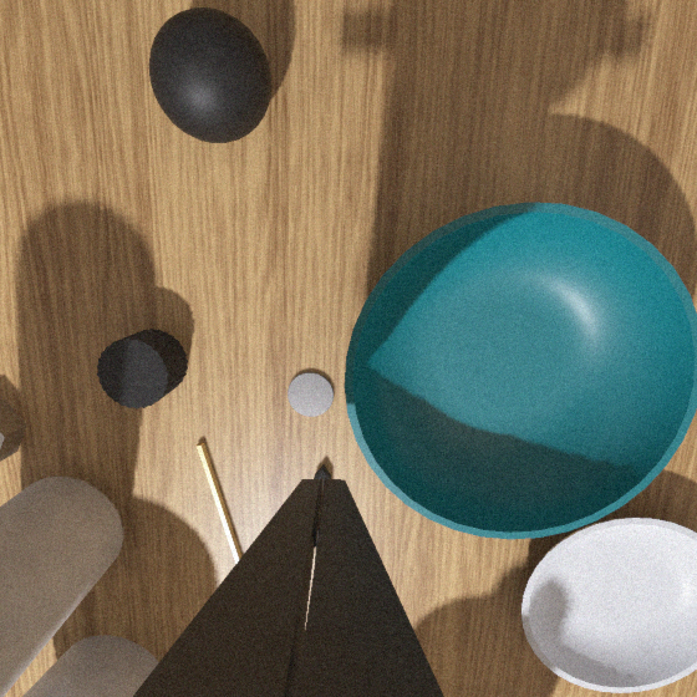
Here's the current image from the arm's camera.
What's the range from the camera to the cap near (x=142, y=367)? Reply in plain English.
Roughly 18.5 centimeters.

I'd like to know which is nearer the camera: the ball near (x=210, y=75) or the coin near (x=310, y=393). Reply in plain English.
the ball

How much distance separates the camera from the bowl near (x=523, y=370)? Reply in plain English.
Estimated at 19.3 centimeters.

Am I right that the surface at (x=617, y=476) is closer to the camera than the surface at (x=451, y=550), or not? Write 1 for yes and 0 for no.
1

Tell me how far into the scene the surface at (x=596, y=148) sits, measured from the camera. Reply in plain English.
Looks like 17.6 centimeters.

